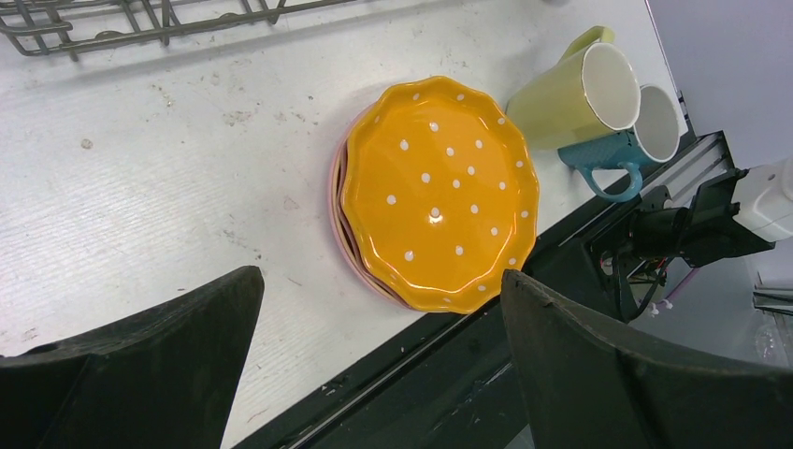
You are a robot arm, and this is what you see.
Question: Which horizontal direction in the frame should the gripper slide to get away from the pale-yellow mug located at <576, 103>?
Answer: left

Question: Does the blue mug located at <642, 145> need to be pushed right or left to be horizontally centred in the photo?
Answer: left

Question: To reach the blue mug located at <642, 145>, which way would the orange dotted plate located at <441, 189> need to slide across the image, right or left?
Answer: right

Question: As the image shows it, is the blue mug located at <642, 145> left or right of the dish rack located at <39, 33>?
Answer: right

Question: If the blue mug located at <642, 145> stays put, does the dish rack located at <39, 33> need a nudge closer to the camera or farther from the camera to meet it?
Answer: farther

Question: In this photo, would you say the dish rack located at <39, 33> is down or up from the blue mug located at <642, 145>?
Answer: up

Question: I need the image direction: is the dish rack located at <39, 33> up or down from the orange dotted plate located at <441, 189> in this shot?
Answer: up

